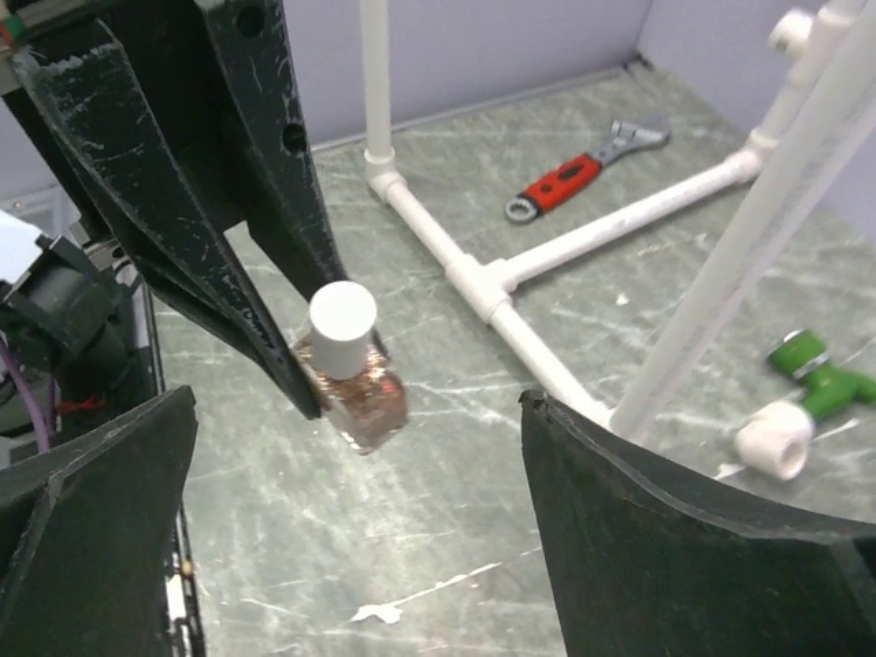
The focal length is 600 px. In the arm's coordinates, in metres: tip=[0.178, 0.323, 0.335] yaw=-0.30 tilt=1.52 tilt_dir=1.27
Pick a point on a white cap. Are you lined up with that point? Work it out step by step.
White cap: at (342, 307)
Spot straight below the gripper: (398, 637)
Error right in the image ≈ -0.004 m
Error up in the image ≈ 0.029 m
Image right, in the arm's axes = (cos(yaw), sin(yaw)) = (cos(-0.30), sin(-0.30)) = (0.955, -0.296)
Image up, in the arm's axes = (-sin(yaw), cos(yaw)) = (0.296, 0.955)
Move = error right · image right + error up · image up = -0.004 · (0.955, -0.296) + 0.029 · (0.296, 0.955) = (0.005, 0.029) m
New position = tip + move = (0.178, 0.323) + (0.005, 0.029) = (0.183, 0.352) m
Distance to move = √(0.005² + 0.029²) = 0.029 m
Lined up (within 0.02 m)? 0.029 ≥ 0.02, so no
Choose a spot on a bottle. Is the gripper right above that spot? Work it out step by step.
Bottle: at (355, 379)
Spot straight below the gripper: (398, 637)
Error right in the image ≈ -0.003 m
Error up in the image ≈ 0.022 m
Image right, in the arm's axes = (cos(yaw), sin(yaw)) = (cos(-0.30), sin(-0.30)) = (0.955, -0.296)
Image up, in the arm's axes = (-sin(yaw), cos(yaw)) = (0.296, 0.955)
Move = error right · image right + error up · image up = -0.003 · (0.955, -0.296) + 0.022 · (0.296, 0.955) = (0.004, 0.022) m
New position = tip + move = (0.178, 0.323) + (0.004, 0.022) = (0.182, 0.345) m
Distance to move = √(0.004² + 0.022²) = 0.022 m
Lined up (within 0.02 m)? 0.022 ≥ 0.02, so no
